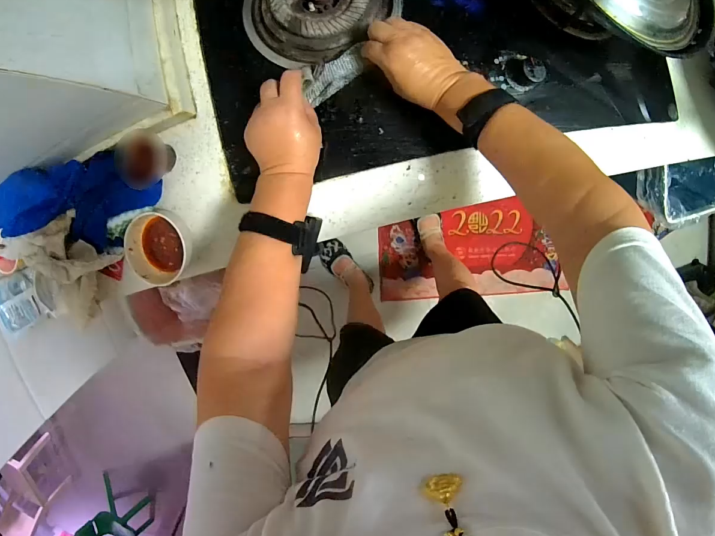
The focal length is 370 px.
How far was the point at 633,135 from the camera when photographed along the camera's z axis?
0.447 m

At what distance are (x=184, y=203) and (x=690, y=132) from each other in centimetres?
88.3

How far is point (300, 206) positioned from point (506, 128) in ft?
0.751

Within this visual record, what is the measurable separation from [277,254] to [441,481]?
26.1 cm

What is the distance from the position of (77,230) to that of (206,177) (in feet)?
0.746

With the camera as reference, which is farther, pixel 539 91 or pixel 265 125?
pixel 539 91

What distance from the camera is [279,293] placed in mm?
351

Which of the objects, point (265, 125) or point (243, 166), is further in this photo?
point (243, 166)

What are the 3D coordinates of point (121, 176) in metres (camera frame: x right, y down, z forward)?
(-0.322, -0.123, 0.417)

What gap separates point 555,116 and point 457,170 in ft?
0.591

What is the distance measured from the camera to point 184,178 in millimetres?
476

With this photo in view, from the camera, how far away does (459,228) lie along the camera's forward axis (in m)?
1.269

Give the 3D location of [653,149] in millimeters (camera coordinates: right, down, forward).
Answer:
(500, -199, 452)

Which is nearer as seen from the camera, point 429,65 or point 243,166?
point 429,65

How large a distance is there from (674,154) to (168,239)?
85.3 cm

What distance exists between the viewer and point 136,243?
1.528ft

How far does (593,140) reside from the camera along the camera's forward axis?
461 millimetres

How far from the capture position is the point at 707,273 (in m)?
1.262

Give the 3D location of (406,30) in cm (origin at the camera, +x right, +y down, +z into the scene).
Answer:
(5.4, -26.5, 34.8)

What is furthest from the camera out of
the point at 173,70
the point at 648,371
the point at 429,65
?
the point at 173,70

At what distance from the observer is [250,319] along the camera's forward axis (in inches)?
12.75

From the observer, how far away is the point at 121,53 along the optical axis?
30.1 cm

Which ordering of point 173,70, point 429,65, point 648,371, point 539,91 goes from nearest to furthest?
1. point 648,371
2. point 429,65
3. point 173,70
4. point 539,91
